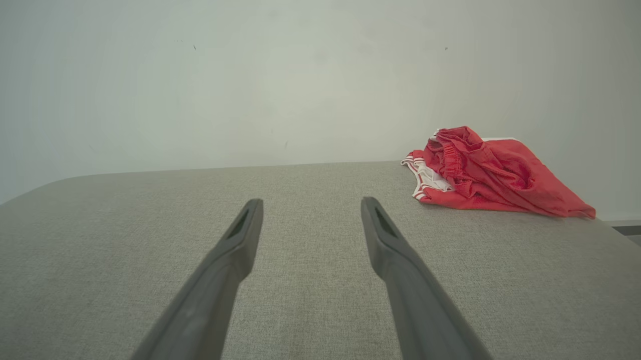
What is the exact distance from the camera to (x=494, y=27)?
1.697ft

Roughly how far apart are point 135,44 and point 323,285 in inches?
28.85

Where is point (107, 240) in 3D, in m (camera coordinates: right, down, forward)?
(-0.259, 0.051, 0.289)

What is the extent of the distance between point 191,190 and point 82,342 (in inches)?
9.50

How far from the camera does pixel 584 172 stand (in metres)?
0.64

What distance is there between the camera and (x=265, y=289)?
22.8cm

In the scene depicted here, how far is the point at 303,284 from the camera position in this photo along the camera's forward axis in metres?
0.23

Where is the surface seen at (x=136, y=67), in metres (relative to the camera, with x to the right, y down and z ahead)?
(-0.464, -0.330, 0.601)

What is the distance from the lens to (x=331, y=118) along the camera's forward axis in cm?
62.6

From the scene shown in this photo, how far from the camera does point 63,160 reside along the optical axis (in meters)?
0.74

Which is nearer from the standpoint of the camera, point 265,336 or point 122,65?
point 265,336

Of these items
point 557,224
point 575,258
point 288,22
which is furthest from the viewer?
point 288,22

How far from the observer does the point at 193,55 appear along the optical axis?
22.91 inches

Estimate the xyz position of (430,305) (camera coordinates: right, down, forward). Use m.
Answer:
(0.029, 0.029, 0.065)

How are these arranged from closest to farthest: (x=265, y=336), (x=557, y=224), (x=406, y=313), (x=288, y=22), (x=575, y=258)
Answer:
(x=406, y=313), (x=265, y=336), (x=575, y=258), (x=557, y=224), (x=288, y=22)

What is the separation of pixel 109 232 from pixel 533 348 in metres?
0.45

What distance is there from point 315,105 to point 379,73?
0.549 ft

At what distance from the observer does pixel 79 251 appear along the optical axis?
10.83 inches

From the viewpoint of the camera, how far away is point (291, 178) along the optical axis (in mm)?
432

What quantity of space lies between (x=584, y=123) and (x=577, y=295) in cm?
63.7

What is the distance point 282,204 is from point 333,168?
0.17m

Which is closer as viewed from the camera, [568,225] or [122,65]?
[568,225]
